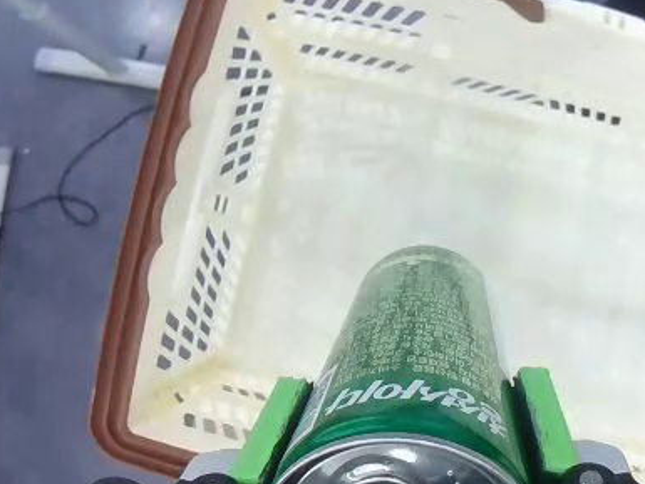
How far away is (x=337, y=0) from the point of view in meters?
0.306

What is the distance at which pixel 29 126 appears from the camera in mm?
1413

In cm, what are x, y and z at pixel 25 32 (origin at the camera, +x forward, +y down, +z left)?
(141.9, -54.8, 79.6)

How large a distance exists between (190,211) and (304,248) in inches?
5.90

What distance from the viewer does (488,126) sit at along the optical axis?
437 millimetres

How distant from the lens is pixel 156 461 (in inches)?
9.73

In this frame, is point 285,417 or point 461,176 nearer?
point 285,417

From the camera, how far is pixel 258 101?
38.6 cm

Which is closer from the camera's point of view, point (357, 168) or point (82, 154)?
point (357, 168)

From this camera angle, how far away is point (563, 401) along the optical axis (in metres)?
0.426

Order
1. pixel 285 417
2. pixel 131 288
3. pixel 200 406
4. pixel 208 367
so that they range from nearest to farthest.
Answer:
pixel 285 417, pixel 131 288, pixel 200 406, pixel 208 367

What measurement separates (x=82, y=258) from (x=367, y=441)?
142.4 cm

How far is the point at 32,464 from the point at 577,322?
4.732 ft

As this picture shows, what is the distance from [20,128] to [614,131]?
4.708 feet

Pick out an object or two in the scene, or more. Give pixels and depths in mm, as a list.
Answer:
- can (411, 372): 116 mm
- basket (166, 154): 252 mm

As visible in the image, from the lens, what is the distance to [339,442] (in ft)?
0.317

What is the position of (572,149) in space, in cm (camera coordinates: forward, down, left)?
(43.1, -7.0, -18.9)

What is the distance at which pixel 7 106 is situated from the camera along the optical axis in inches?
55.87
